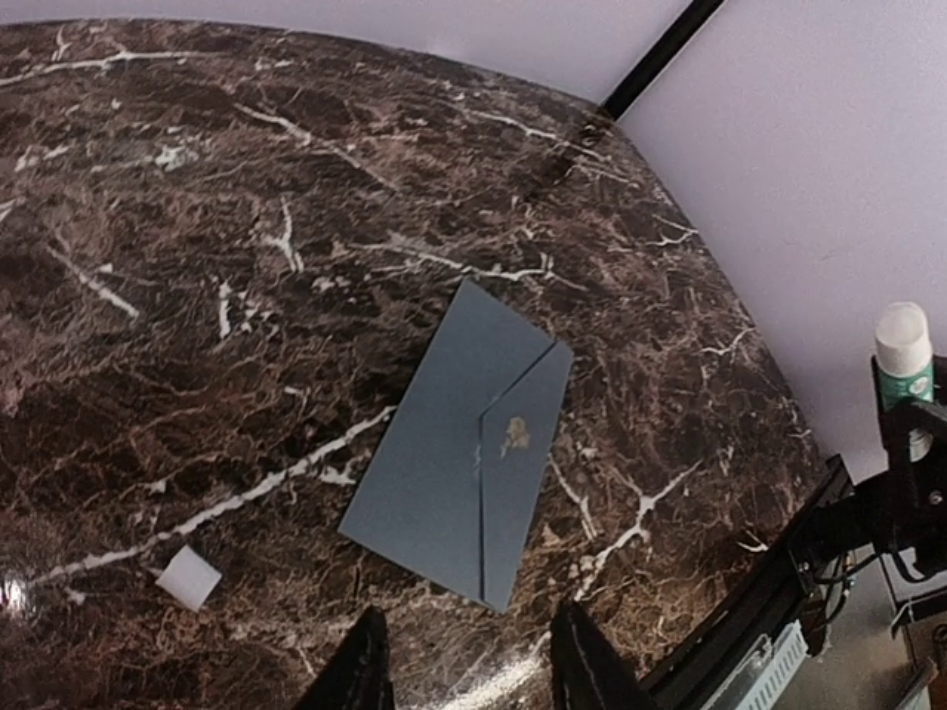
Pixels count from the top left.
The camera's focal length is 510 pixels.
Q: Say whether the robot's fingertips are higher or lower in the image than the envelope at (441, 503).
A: lower
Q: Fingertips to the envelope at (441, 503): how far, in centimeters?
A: approx. 19.6 cm
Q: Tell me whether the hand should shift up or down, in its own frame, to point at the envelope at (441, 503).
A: down
